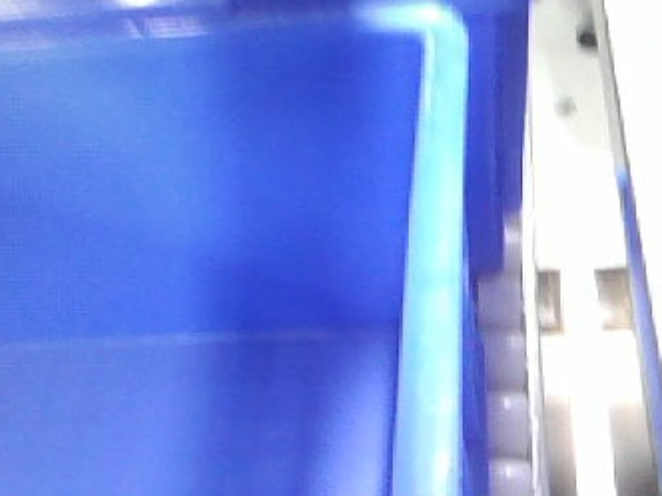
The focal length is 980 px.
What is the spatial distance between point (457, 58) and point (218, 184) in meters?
0.121

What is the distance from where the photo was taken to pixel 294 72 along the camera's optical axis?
39.5cm

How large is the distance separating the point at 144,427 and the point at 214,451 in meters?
0.039

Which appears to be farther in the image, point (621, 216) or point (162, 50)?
point (621, 216)

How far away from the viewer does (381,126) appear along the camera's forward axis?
40.5 cm

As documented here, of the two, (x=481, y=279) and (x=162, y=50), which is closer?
(x=162, y=50)

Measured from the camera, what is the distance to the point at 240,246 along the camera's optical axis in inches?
17.09

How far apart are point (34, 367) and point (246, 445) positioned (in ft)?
0.411

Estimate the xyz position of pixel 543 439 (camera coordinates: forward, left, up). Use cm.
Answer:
(43.5, -9.5, -8.6)

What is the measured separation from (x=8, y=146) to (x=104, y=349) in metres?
0.115

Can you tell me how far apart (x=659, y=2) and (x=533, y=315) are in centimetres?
27.6

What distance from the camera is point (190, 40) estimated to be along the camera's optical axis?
40.0cm

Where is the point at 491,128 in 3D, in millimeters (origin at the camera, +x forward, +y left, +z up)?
(438, -71, 53)

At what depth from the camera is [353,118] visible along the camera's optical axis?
403 millimetres

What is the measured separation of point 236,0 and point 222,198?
0.269 feet

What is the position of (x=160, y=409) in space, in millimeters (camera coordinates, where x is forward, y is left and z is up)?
(460, 80, -76)

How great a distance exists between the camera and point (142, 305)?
0.470m

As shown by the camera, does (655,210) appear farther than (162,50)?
Yes

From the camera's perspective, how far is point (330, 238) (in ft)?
1.437

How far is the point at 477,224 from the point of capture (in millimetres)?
491

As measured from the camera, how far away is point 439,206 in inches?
11.81
